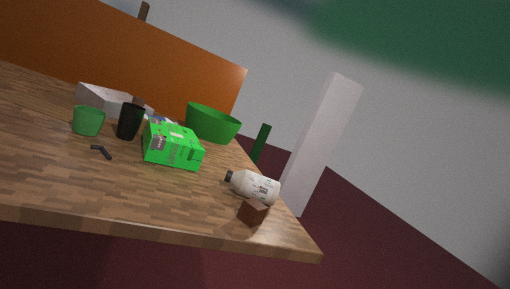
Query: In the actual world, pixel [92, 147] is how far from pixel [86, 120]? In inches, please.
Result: About 3.1 inches.
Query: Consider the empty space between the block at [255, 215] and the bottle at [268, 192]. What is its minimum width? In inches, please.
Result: About 2.3 inches.
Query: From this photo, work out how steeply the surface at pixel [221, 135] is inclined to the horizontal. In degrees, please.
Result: About 75°.
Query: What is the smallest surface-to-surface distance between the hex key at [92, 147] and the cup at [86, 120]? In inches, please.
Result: About 2.4 inches.
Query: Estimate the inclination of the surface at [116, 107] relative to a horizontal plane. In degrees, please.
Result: About 90°.
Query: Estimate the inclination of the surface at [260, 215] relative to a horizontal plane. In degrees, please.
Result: About 90°.
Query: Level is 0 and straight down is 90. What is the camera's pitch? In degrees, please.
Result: About 11°.
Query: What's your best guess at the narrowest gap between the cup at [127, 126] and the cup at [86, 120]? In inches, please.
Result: About 1.2 inches.
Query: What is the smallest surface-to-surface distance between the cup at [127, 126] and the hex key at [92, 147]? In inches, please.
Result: About 3.5 inches.
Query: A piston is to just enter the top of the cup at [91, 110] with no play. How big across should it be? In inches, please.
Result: About 2.4 inches.
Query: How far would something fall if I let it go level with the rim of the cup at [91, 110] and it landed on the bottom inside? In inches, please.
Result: About 2.0 inches.
